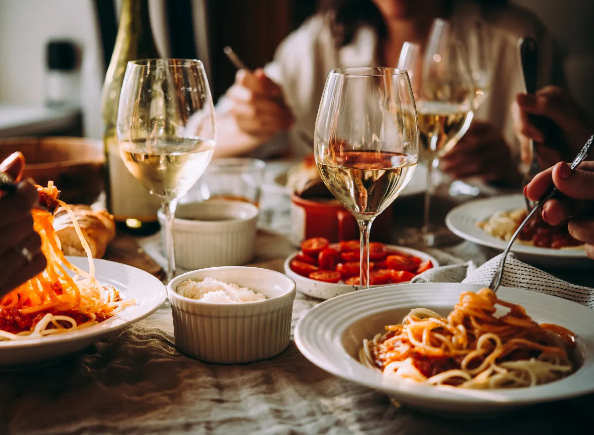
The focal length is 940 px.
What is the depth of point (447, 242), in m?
1.01
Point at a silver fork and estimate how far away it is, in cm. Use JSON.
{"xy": [529, 89], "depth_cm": 100.4}
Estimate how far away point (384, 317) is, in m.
0.73
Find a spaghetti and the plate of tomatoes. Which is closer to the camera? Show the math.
Spaghetti: pixel (471, 347), depth ≈ 67.1 cm
Plate of tomatoes: pixel (345, 263), depth ≈ 86.7 cm
Compare the depths: 67.1 < 86.7
Closer to the camera: spaghetti
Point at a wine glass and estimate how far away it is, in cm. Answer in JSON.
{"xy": [439, 102], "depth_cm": 106.7}
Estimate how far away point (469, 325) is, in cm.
68.4
